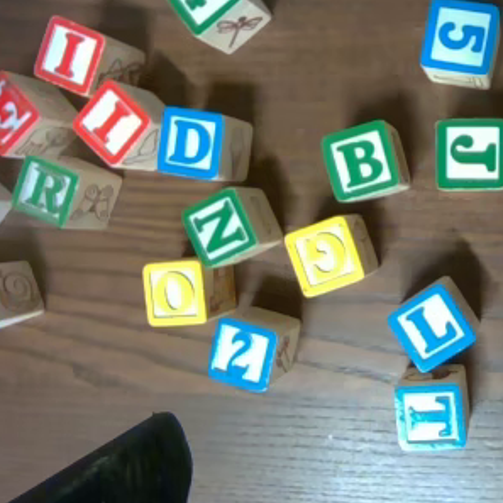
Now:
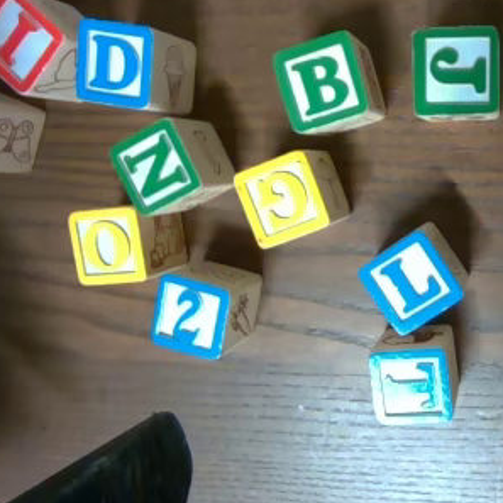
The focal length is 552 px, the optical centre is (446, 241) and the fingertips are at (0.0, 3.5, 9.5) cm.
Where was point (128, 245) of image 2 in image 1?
[192, 292]
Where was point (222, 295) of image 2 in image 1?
[270, 336]
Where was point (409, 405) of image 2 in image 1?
[428, 433]
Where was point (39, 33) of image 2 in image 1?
[131, 117]
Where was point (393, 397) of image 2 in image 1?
[414, 426]
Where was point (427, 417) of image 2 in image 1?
[444, 444]
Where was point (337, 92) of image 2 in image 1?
[374, 169]
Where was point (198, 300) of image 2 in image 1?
[250, 340]
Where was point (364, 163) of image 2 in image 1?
[392, 225]
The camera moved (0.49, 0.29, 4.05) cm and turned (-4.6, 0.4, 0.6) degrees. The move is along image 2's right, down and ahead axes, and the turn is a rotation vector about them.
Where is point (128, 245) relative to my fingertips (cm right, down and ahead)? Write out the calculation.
Match in image 1: (192, 292)
Lens distortion: small
Without the rotation = (192, 292) rotated by (4.6, -0.4, -0.6) degrees = (189, 250)
Parallax in x = 189 - 128 = 61 px
Pixels from centre = 189 - 446 = -257 px
Depth = (focal length * move right - pixels from centre * move ahead) / parallax = (552 * 0.49 - (-257) * 4.05) / 61 = (270.48 - (-1040.85)) / 61 = 1311.33 / 61 = 21.5 cm
Right of the camera = (x - centre x) * depth / focal length = (128 - 446) * 21.5 / 552 = -12.4 cm
Down from the camera = (y - centre y) * depth / focal length = (245 - 241) * 21.5 / 552 = 0.2 cm
Offset = (right, down, depth) - fingertips = (-12.4, 0.2, 21.5) - (0.0, 3.5, 9.5) = (-12.4, -3.3, 12.0) cm
Would the fingertips close on that exact spot? no
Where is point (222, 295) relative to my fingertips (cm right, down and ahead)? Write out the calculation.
Match in image 1: (270, 336)
Lens distortion: small
Without the rotation = (270, 336) rotated by (4.6, -0.4, -0.6) degrees = (268, 293)
Parallax in x = 268 - 222 = 46 px
Pixels from centre = 268 - 446 = -178 px
Depth = (focal length * move right - pixels from centre * move ahead) / parallax = (552 * 0.49 - (-178) * 4.05) / 46 = (270.48 - (-720.9)) / 46 = 991.38 / 46 = 21.6 cm
Right of the camera = (x - centre x) * depth / focal length = (222 - 446) * 21.6 / 552 = -8.8 cm
Down from the camera = (y - centre y) * depth / focal length = (295 - 241) * 21.6 / 552 = 2.1 cm
Offset = (right, down, depth) - fingertips = (-8.8, 2.1, 21.6) - (0.0, 3.5, 9.5) = (-8.8, -1.4, 12.1) cm
Would the fingertips close on that exact spot? no
